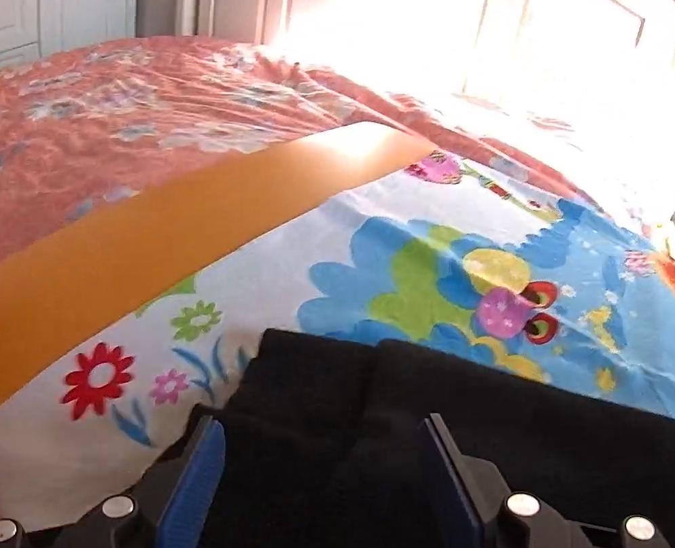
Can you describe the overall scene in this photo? A gripper's two jaws reach in from the bottom of the view over a piece of black fabric. The fabric lies on a brightly printed sheet with an orange border, and a coral-coloured floral cloth is spread out behind it. Strong light washes out the upper right of the view.
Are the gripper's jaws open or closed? The gripper's jaws are open.
i need the depth for the cartoon-printed sheet located at (394, 256)
[cm] Roughly is fine. 32 cm
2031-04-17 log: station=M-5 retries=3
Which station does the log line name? Station M-5
